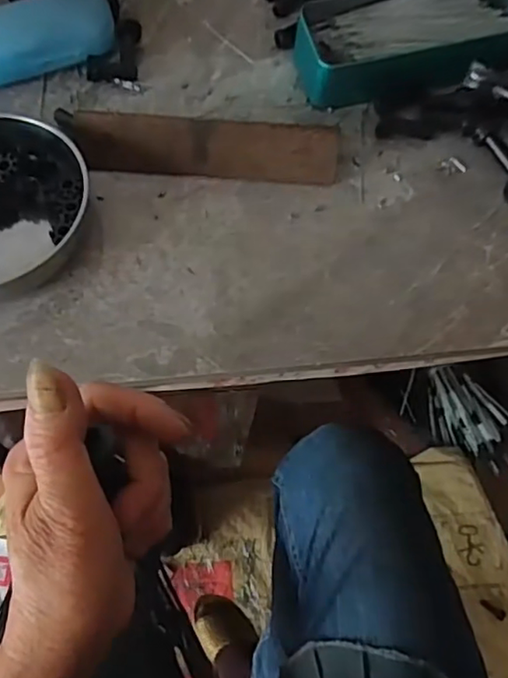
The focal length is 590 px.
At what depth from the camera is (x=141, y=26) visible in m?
0.497

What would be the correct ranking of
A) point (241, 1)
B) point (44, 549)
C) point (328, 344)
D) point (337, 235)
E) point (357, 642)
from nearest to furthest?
point (44, 549) < point (328, 344) < point (337, 235) < point (357, 642) < point (241, 1)

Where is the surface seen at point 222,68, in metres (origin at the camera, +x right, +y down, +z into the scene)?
(-0.027, -0.208, 0.478)

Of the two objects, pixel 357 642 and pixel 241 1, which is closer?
pixel 357 642

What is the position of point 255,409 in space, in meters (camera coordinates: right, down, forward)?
(0.000, 0.141, 1.152)

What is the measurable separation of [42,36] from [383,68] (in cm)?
25.7

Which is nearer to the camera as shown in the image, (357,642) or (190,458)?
(357,642)

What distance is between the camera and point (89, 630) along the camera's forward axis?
8.54 inches

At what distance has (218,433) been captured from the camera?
3.744 feet

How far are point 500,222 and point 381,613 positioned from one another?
30.4 centimetres

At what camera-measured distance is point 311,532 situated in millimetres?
527

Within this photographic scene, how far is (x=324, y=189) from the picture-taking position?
1.408ft

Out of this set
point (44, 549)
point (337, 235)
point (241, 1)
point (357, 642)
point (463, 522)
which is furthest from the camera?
point (463, 522)

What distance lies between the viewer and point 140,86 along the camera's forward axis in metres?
0.469

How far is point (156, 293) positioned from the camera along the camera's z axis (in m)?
0.384

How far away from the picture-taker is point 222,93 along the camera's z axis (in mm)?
465

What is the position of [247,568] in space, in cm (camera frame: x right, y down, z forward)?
(-1.3, 42.4, 104.9)

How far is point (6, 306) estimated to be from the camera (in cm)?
37.2

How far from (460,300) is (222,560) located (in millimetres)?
802

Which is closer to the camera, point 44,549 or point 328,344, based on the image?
point 44,549

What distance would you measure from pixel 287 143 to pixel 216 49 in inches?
5.05

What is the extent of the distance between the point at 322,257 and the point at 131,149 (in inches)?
6.08
